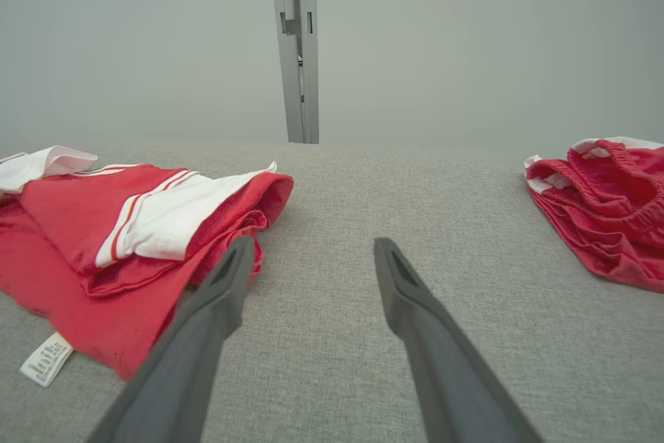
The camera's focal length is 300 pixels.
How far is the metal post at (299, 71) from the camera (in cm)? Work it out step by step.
True size ≈ 7.8 cm
Edges: (281, 72), (318, 71)
Size in pixels = √((318 - 281)² + (72 - 71)²) = 37 px
Distance from the camera = focal length × true size / size in pixels = 300 × 7.8 / 37 = 63.2 cm
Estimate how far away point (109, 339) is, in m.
0.162
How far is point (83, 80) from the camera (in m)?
0.734
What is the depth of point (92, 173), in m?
0.352
